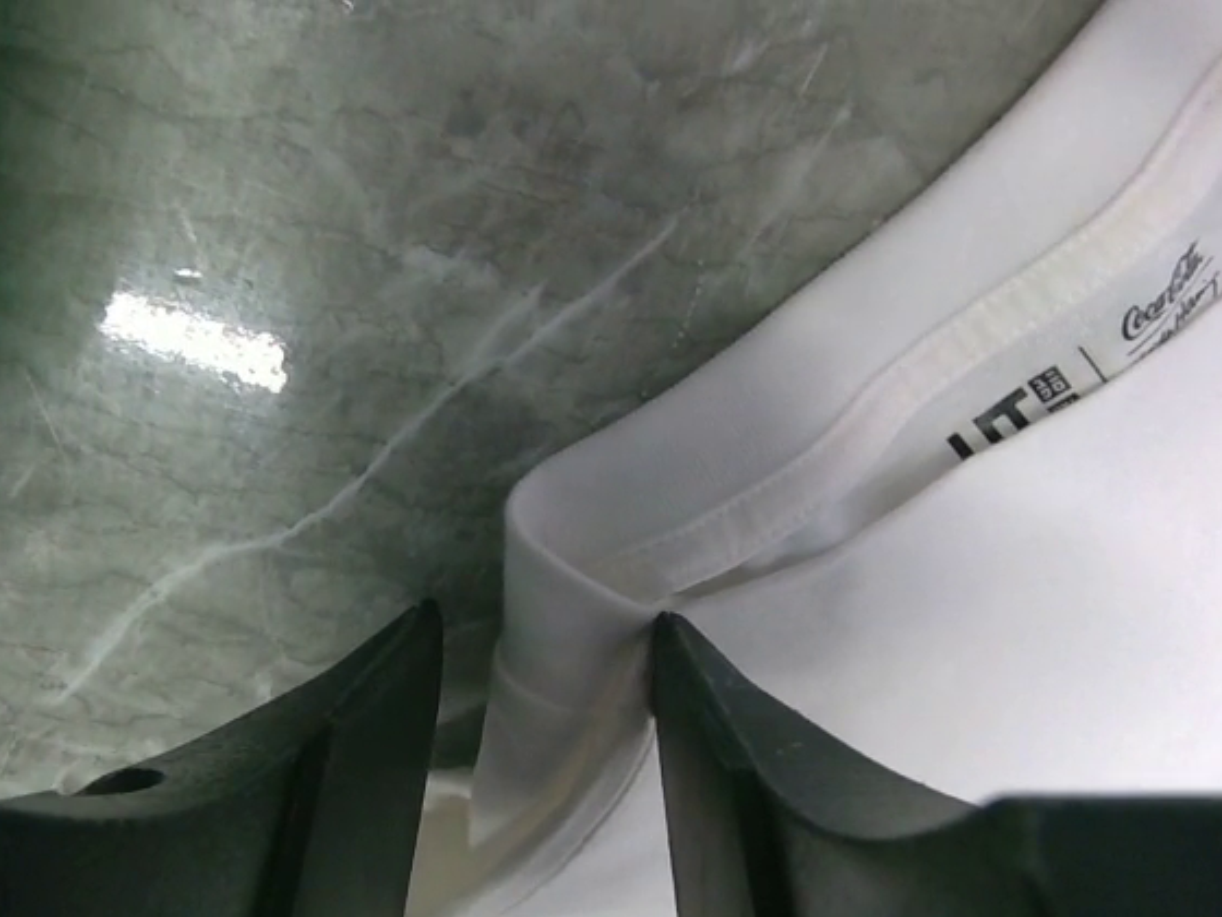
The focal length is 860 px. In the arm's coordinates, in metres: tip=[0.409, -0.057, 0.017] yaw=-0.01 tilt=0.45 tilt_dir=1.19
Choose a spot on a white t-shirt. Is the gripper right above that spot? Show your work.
White t-shirt: at (998, 564)
Going straight down, the gripper lands at: (545, 628)
Gap right in the image ≈ 0.083 m
Gap up in the image ≈ 0.008 m
Image right, in the arm's axes = (cos(yaw), sin(yaw)) = (cos(-0.01), sin(-0.01)) = (1.000, -0.010)
Image up, in the arm's axes = (-sin(yaw), cos(yaw)) = (0.010, 1.000)
Move = gap right × image right + gap up × image up = 0.083 × (1.000, -0.010) + 0.008 × (0.010, 1.000) = (0.083, 0.007) m
Target = tip + move = (0.409, -0.057) + (0.083, 0.007) = (0.492, -0.050) m
Length of the move = √(0.083² + 0.007²) = 0.083 m
Lined up (within 0.02 m)? 0.083 ≥ 0.02, so no
